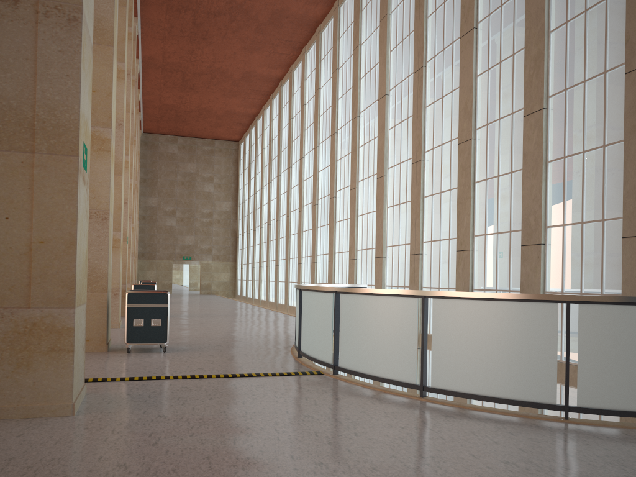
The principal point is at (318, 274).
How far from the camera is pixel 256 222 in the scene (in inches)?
2037

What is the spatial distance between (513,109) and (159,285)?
4996cm

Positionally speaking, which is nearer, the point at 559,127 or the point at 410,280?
the point at 559,127

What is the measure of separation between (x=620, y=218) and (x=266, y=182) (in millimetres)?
38378

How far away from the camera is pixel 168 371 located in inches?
438

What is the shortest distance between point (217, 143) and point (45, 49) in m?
55.7

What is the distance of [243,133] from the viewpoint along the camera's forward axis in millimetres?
58460

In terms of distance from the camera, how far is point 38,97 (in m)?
7.34

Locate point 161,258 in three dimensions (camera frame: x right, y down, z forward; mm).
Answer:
(-16969, -1722, 59706)

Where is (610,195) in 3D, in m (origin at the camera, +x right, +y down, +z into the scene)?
(6.51, -1.76, 12.22)

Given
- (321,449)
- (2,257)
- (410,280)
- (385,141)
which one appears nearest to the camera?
(321,449)

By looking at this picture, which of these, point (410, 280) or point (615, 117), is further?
point (410, 280)

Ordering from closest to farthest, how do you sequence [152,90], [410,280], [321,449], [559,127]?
[321,449], [559,127], [410,280], [152,90]

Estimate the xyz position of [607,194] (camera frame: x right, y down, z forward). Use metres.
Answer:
(6.48, -1.79, 12.32)

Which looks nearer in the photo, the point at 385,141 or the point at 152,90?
the point at 385,141

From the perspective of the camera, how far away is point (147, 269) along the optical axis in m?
59.3

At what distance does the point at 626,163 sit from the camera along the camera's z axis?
38.2ft

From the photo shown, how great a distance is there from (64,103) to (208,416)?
4.68 m

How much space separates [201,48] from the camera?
1460 inches

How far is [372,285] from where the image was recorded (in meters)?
24.8

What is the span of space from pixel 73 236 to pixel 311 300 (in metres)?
5.82

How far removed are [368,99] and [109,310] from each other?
16591 millimetres

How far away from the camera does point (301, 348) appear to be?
1307cm
